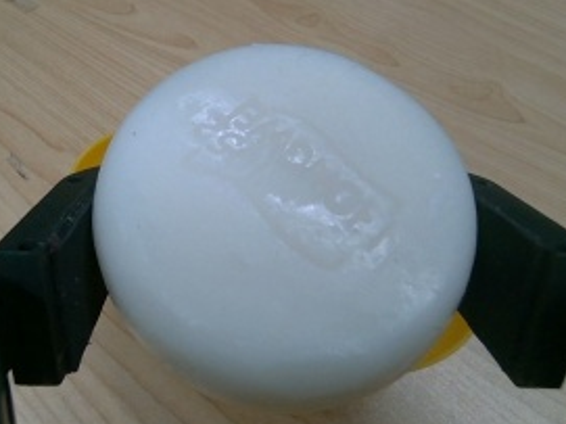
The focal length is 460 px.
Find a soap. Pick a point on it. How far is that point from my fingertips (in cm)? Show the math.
Where the fingertips would meet: pixel (269, 205), depth ≈ 11.2 cm
Soap: pixel (285, 216), depth ≈ 7.0 cm
Ahead = object depth − fingertip depth = 7.0 − 11.2 = -4.2 cm
Right of the fingertips ≈ -0.1 cm
Down from the fingertips ≈ -0.1 cm
Distance = √(ahead² + right² + down²) = √((-4.2)² + (-0.1)² + (-0.1)²) = 4.2 cm
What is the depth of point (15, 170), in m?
0.21
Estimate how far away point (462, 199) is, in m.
0.07
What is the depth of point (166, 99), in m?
0.08
